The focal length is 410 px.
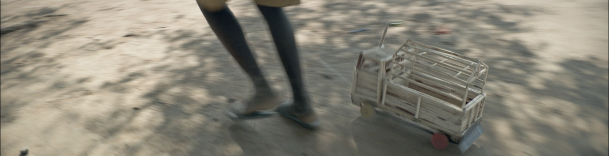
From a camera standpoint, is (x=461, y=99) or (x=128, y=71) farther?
(x=128, y=71)

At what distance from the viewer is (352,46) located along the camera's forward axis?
3.63 metres

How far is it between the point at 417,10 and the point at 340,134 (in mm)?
2559

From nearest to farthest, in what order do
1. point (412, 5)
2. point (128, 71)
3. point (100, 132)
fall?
point (100, 132) < point (128, 71) < point (412, 5)

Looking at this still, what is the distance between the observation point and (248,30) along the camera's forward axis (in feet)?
14.2

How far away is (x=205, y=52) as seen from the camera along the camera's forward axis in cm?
368

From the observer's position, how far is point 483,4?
4441mm

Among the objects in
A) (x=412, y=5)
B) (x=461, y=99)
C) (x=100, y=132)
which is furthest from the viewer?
(x=412, y=5)

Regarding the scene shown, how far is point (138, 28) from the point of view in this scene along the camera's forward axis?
4.56 meters

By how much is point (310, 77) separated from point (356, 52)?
609mm

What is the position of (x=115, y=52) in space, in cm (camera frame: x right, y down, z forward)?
(-176, -24, 384)

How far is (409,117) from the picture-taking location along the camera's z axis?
2207mm

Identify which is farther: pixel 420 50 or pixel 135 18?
pixel 135 18

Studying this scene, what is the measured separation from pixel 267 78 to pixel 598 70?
7.52 ft

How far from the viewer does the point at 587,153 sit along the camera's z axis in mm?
2051

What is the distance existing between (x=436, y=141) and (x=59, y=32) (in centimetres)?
434

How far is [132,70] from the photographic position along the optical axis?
11.1 ft

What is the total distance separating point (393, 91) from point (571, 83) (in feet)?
4.44

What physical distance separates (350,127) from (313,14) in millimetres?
2431

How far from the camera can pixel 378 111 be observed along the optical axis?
2.45m

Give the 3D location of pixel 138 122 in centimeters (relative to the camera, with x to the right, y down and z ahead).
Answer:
(-103, 28, 257)

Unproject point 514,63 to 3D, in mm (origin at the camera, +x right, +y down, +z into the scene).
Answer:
(1551, -104, 3055)

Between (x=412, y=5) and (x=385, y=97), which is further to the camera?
(x=412, y=5)
